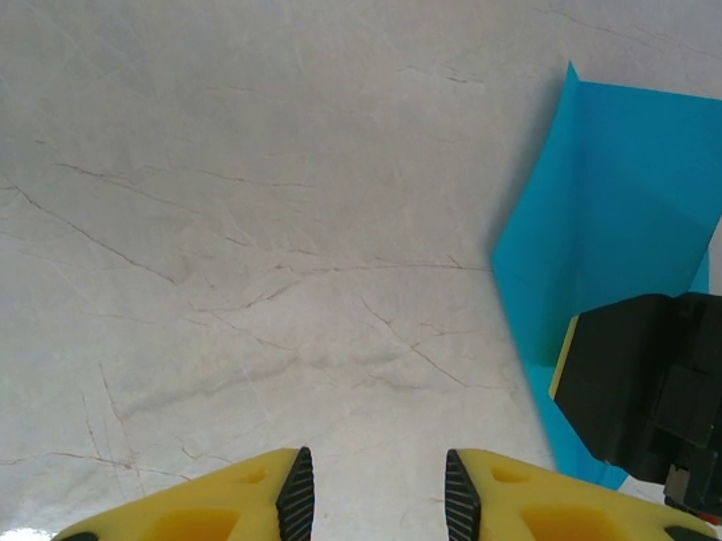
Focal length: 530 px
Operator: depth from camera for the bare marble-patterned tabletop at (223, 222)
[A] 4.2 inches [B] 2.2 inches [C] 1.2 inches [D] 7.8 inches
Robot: [D]
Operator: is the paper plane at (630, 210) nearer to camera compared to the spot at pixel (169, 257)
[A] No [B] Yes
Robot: [A]
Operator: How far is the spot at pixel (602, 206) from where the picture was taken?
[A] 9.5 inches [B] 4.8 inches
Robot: [A]
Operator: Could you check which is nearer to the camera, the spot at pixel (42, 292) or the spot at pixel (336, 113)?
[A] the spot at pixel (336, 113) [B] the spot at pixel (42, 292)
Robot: [B]
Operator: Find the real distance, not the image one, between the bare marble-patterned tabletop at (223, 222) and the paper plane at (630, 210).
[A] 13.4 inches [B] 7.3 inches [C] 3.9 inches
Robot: [B]
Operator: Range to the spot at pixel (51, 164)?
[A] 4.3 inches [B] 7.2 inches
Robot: [B]
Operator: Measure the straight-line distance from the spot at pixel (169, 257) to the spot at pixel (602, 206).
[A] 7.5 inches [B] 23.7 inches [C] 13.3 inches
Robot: [A]
